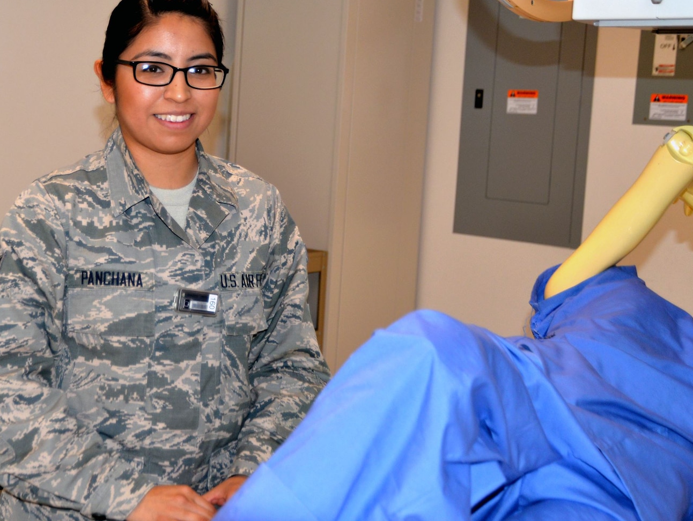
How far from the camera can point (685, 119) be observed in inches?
128

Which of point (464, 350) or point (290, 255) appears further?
point (290, 255)

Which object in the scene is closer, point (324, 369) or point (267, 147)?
point (324, 369)

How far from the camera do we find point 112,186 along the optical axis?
137cm

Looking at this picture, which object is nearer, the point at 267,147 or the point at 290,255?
the point at 290,255

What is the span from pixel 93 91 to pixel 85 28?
0.37 metres

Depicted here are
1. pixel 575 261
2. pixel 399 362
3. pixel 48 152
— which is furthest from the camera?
pixel 48 152

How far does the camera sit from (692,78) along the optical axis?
10.6ft

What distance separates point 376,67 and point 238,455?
2500mm

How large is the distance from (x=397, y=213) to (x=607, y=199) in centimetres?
98

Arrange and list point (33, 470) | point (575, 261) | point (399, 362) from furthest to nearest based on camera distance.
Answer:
point (575, 261)
point (33, 470)
point (399, 362)

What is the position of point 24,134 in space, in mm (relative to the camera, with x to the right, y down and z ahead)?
(-1335, -521, 3229)

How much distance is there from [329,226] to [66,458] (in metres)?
2.36

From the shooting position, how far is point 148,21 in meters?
1.38

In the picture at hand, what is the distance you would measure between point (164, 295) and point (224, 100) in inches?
109

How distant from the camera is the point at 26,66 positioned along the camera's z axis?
10.5 ft

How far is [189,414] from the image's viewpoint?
1.36 metres

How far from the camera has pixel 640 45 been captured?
10.9 feet

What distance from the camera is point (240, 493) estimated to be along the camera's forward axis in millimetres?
688

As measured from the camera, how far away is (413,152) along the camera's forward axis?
3.86 meters

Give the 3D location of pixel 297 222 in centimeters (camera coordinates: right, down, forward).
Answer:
(-23, -18, 365)

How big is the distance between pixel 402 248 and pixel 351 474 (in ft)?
10.6

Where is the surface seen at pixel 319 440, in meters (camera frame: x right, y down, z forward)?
(-0.02, 0.16, 0.68)
